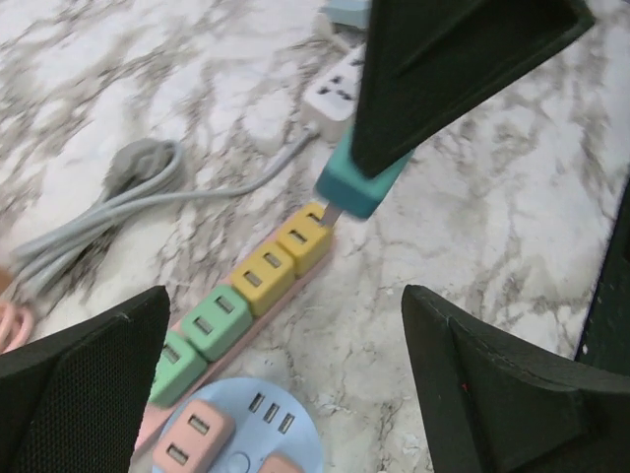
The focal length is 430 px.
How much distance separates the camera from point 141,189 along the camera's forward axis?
0.342 metres

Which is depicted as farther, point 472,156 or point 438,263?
point 472,156

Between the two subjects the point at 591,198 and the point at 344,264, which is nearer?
the point at 344,264

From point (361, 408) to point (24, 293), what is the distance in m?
0.266

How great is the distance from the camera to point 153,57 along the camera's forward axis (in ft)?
1.453

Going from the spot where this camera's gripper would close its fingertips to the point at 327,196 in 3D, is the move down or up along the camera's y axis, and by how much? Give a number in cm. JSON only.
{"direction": "up", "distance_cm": 3.6}

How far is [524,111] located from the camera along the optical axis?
445 millimetres

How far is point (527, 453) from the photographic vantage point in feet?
0.230

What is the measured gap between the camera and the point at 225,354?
29.4cm

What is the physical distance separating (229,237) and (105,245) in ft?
0.338

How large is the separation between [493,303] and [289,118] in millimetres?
251

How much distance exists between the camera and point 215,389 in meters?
0.282

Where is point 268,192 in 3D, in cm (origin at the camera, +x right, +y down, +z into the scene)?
(-4.2, -3.9, 38.4)

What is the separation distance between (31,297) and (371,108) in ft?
0.963

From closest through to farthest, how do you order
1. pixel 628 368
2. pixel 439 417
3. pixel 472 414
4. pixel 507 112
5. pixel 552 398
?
pixel 552 398
pixel 472 414
pixel 439 417
pixel 628 368
pixel 507 112

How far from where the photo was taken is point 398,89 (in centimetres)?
14.1

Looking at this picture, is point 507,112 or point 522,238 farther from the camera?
point 507,112

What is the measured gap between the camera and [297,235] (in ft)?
0.946

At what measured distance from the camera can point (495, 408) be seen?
3.18 inches

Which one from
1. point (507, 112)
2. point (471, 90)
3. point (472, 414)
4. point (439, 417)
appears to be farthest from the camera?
point (507, 112)

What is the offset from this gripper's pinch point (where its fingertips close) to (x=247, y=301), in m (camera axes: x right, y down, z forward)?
(-0.033, 0.021, 0.122)

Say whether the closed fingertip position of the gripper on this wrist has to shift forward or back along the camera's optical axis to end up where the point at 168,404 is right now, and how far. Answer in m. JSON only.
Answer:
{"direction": "forward", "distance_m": 0.113}

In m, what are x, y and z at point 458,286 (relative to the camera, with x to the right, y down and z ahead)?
(0.119, 0.042, 0.358)

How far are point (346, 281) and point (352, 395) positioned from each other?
0.294 ft

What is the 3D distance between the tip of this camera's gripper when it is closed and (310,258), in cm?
15.0

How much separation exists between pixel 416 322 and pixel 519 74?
0.262 ft

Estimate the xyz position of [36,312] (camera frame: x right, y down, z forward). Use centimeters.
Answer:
(-21.7, 5.9, 32.4)
